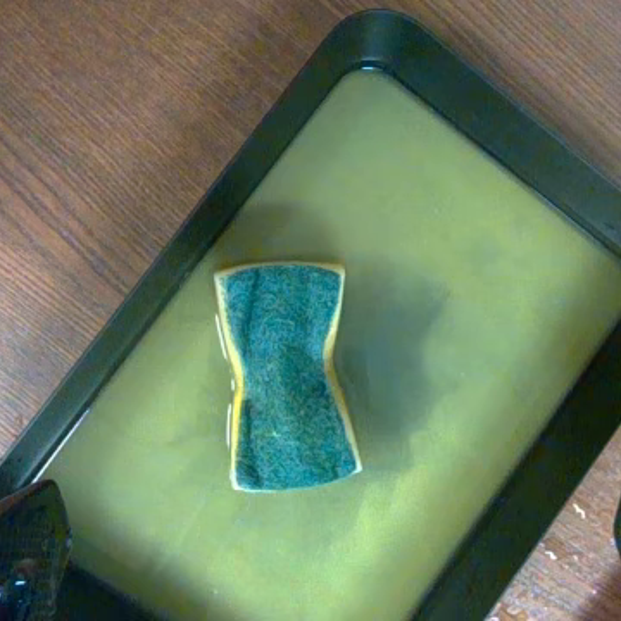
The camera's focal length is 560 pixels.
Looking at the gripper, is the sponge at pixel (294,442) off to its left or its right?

In the photo, the sponge is found to the left of the gripper.

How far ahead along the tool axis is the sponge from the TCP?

The sponge lies ahead of the gripper tips, along the gripper axis, by 106mm.

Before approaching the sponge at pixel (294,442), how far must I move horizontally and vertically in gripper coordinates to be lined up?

Aligning the claw with the sponge at pixel (294,442) in the gripper's own frame takes 20mm left and 72mm down.

